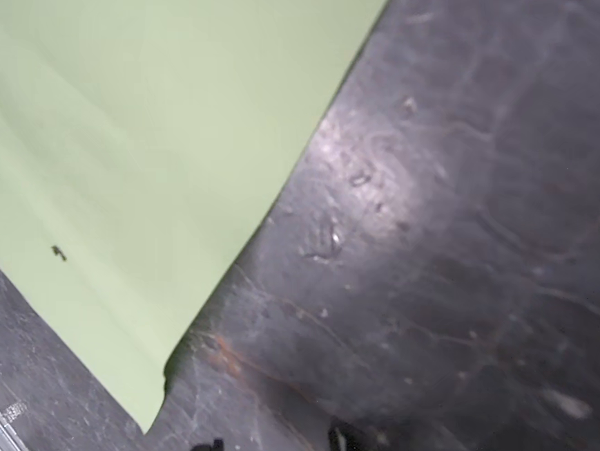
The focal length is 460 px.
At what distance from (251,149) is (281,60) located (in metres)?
0.01

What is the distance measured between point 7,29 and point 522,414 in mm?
121

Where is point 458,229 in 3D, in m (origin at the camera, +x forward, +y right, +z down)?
(0.068, 0.022, 0.000)

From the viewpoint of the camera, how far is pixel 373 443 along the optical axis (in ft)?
0.30

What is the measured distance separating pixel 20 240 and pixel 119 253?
0.05 meters

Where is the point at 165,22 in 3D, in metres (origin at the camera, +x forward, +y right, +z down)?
(0.077, -0.023, -0.032)

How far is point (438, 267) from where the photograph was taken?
0.236 feet

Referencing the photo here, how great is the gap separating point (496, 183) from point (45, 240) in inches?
4.62

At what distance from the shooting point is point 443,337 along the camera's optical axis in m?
0.08

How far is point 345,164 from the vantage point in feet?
0.24

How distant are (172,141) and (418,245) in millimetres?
48

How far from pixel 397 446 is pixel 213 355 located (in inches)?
1.76

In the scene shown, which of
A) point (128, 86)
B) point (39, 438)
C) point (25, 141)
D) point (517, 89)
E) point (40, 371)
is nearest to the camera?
point (517, 89)

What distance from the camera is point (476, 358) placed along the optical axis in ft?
0.24

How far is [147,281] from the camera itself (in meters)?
0.11

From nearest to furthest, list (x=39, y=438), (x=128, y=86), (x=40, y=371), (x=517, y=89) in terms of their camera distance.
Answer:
(x=517, y=89)
(x=128, y=86)
(x=40, y=371)
(x=39, y=438)

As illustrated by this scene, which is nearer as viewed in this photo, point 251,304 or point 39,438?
point 251,304

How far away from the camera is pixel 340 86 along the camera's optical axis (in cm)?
6.8

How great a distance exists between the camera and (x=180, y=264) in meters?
0.10

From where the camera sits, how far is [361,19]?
2.47 inches

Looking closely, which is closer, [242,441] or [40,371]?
[242,441]

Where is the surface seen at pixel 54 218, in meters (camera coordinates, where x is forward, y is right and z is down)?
(0.120, -0.066, -0.002)

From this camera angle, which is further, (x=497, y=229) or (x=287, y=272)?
(x=287, y=272)
